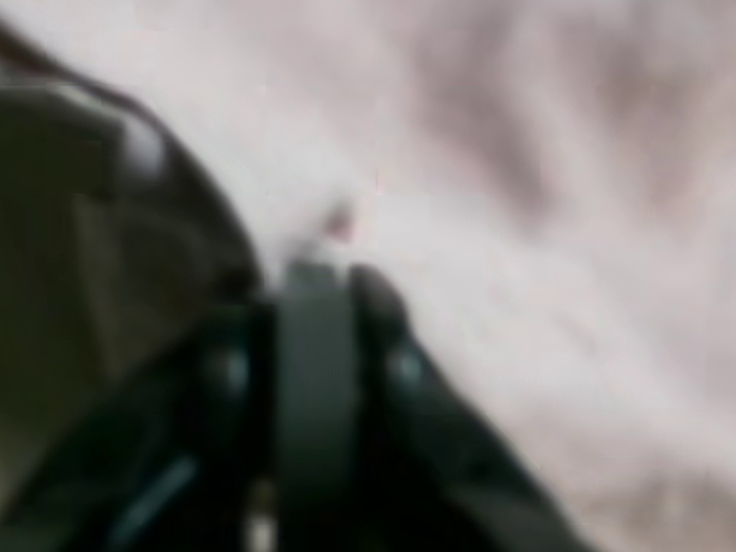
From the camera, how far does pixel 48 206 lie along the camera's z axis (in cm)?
21.9

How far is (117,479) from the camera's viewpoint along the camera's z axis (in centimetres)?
8.0

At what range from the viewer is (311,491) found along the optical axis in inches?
3.86

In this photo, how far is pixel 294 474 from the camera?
0.10m

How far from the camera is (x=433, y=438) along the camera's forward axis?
89 millimetres

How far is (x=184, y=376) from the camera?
9.7 centimetres

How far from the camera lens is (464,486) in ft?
0.27

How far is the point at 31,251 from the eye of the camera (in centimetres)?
21.5
